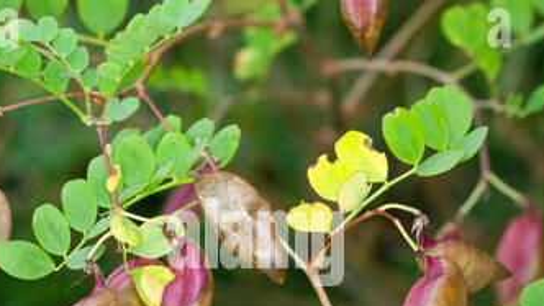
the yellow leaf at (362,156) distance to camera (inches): 17.0
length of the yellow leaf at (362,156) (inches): 0.7
